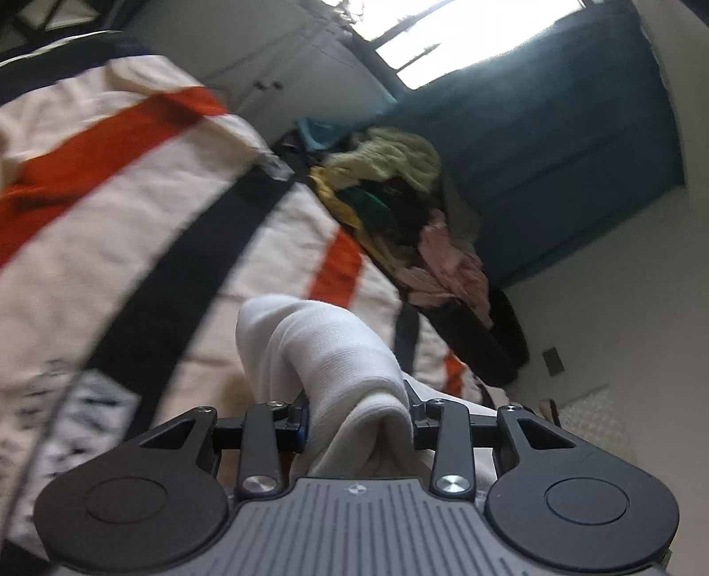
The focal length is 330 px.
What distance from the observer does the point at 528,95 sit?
1277mm

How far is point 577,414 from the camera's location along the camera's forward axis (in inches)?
52.27

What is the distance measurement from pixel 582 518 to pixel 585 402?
175.8 centimetres

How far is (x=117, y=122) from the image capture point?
13.06 inches

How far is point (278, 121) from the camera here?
1.467 m

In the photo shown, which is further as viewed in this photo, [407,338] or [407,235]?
[407,235]

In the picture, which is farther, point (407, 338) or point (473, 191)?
point (473, 191)

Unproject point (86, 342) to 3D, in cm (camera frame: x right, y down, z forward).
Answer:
(-24.4, 3.2, 22.6)

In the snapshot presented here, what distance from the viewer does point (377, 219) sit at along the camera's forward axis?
1.318 meters

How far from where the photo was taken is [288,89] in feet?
4.485

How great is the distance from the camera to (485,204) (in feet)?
5.721

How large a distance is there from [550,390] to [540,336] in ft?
1.252

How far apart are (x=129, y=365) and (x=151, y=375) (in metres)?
0.025

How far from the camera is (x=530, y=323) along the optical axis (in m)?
1.909

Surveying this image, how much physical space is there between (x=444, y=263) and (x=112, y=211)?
52.63 inches

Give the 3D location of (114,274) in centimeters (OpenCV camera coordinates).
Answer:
(-24.9, -3.4, 27.6)

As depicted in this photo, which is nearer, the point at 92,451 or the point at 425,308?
the point at 92,451

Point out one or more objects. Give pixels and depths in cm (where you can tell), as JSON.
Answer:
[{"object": "teal curtain", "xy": [554, 146], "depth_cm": 145.2}, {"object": "white garment", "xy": [319, 350]}]
